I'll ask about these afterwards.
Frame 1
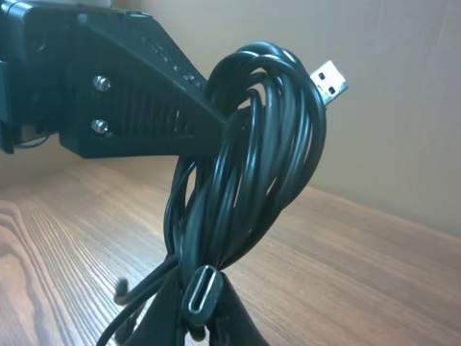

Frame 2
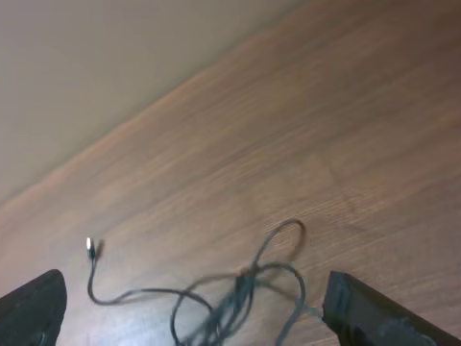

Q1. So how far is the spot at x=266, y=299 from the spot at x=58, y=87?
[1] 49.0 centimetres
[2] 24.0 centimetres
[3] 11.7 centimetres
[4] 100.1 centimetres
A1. 1

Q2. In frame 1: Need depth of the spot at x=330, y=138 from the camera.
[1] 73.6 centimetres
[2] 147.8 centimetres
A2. 1

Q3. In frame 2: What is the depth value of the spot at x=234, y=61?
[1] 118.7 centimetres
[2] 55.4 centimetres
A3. 2

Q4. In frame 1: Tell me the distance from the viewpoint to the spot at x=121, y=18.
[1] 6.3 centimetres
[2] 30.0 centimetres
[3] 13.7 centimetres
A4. 3

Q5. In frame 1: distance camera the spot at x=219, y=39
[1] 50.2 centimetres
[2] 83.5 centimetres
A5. 2

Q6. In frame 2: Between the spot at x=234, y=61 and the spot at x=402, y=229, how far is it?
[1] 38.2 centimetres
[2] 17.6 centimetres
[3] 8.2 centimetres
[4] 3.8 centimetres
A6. 1

